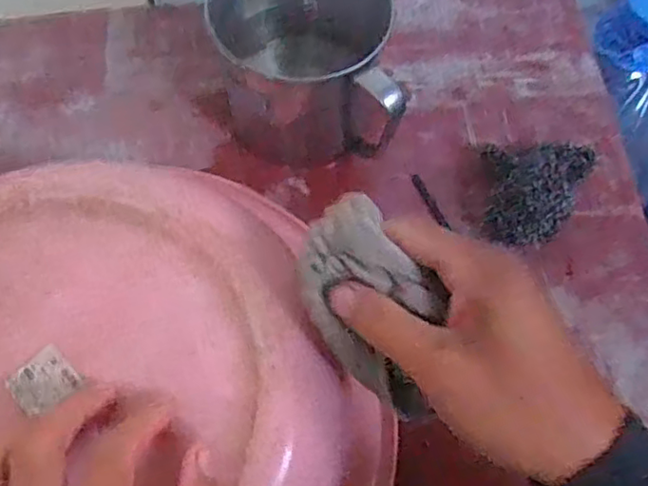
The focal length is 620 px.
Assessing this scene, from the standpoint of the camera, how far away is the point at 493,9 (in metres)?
0.55

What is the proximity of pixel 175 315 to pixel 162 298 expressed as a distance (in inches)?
0.46

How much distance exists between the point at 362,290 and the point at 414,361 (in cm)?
4.1

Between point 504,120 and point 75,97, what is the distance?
0.36m

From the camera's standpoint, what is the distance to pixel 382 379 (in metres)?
0.29

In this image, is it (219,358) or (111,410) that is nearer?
(111,410)

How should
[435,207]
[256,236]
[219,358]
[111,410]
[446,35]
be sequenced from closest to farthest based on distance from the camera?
[111,410] < [219,358] < [256,236] < [435,207] < [446,35]

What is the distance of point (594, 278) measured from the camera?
0.46 m

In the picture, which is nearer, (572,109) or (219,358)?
(219,358)

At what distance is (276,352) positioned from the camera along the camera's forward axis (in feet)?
1.00

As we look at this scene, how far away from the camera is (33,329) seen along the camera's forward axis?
1.031 ft

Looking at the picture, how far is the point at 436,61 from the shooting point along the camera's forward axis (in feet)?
1.75

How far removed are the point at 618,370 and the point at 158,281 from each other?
0.33 m

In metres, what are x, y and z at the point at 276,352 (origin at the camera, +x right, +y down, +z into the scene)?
(-0.024, 0.055, 0.306)

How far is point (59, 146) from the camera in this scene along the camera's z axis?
49.1cm

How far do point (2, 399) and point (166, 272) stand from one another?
0.337 feet

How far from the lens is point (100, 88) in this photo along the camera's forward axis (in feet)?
1.71

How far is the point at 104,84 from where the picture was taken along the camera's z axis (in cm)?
52.1

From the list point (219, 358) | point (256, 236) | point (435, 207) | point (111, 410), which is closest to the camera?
point (111, 410)

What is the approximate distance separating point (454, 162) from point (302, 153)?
12.3 centimetres

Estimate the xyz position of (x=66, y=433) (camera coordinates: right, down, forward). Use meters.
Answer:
(-0.110, 0.081, 0.256)

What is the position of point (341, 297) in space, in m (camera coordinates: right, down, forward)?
(0.008, 0.026, 0.291)

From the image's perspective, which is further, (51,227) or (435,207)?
(435,207)
